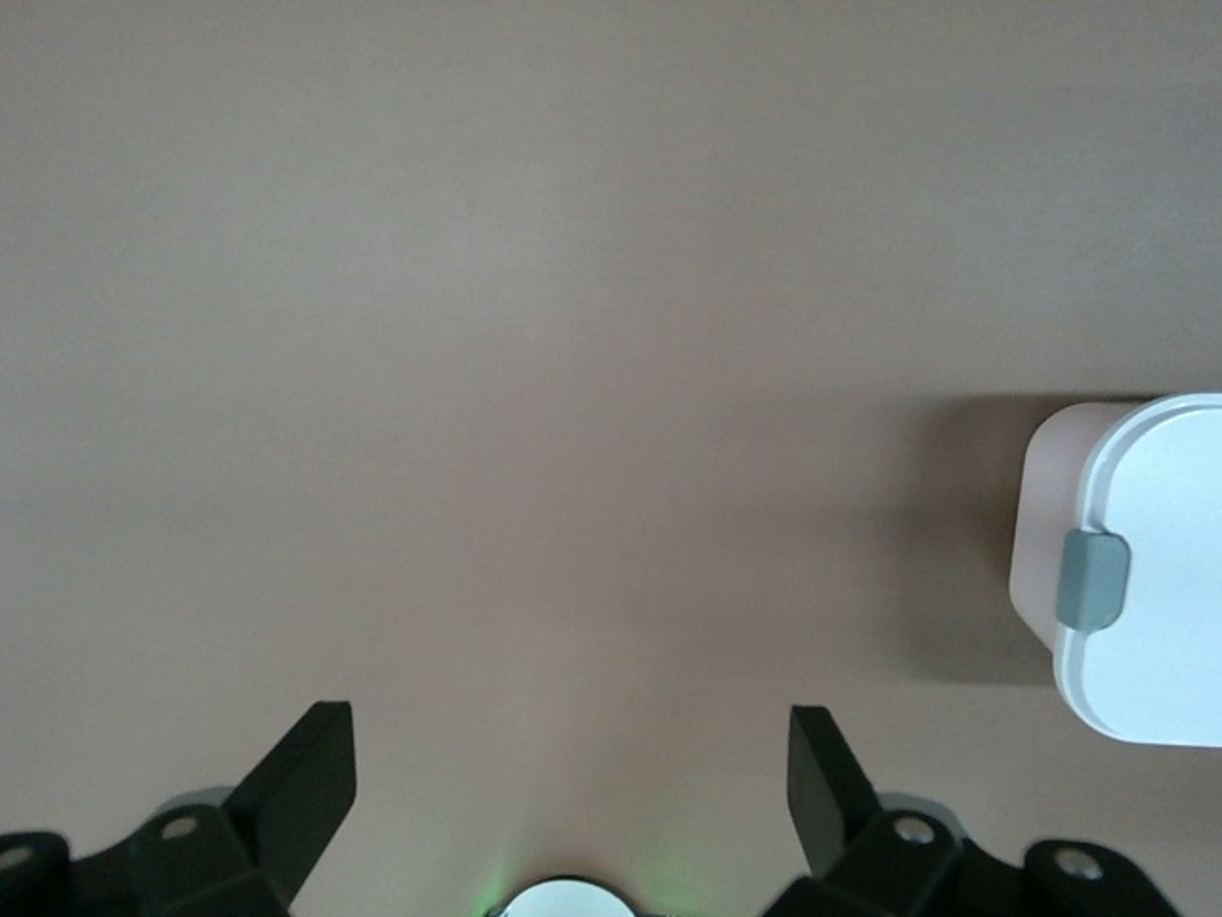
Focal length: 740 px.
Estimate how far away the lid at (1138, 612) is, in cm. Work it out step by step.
Actual span ≈ 21.9 cm
Edge pixels: (1138, 409), (1138, 740)
Span in the image = 740 - 409 = 331 px
Depth = focal length · actual span / span in the image = 740 · 21.9 / 331 = 49.0 cm
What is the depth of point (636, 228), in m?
0.58
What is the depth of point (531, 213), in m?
0.58
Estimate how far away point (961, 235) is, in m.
0.57
